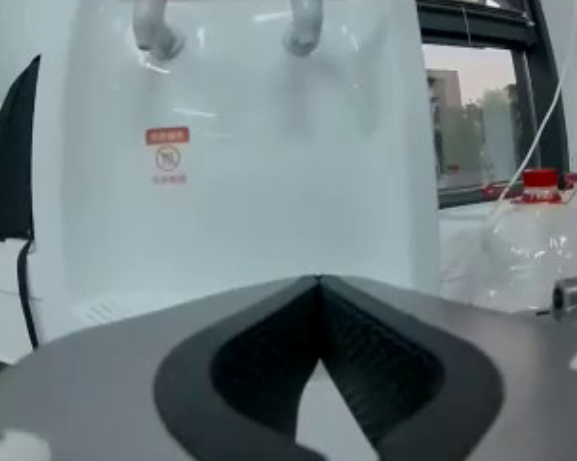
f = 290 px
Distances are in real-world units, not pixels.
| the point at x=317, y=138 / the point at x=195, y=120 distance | 9.4 centimetres |
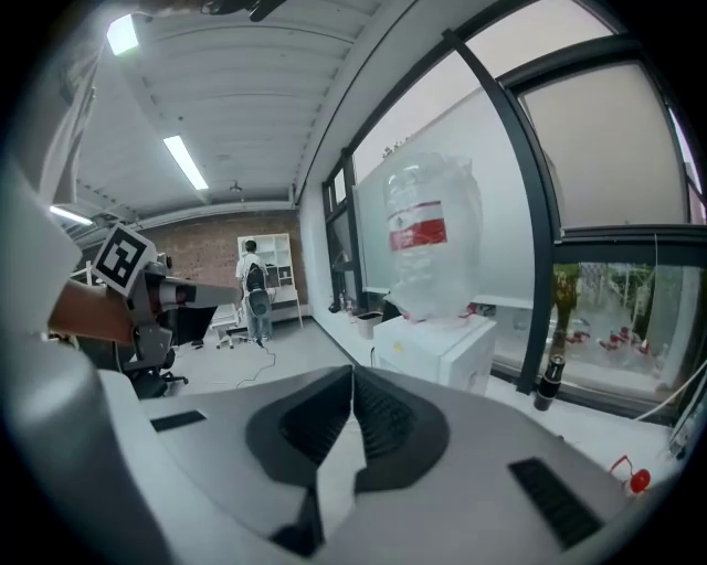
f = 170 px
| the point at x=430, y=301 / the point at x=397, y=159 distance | 135.7 centimetres |
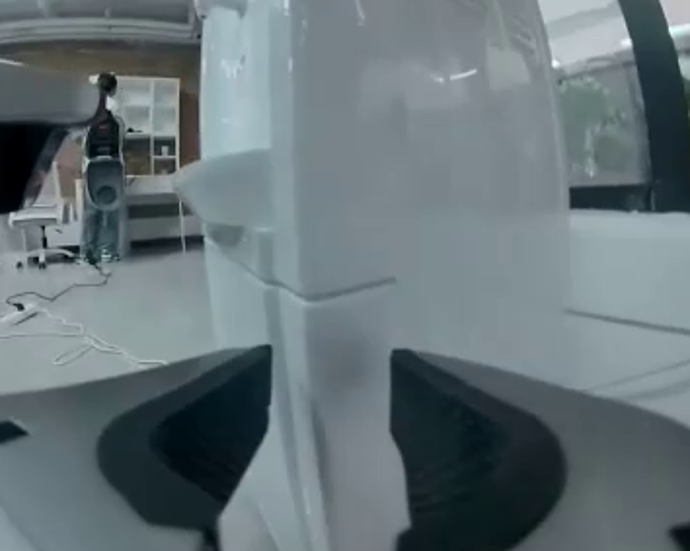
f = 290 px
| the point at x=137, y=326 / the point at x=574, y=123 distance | 151.6 centimetres |
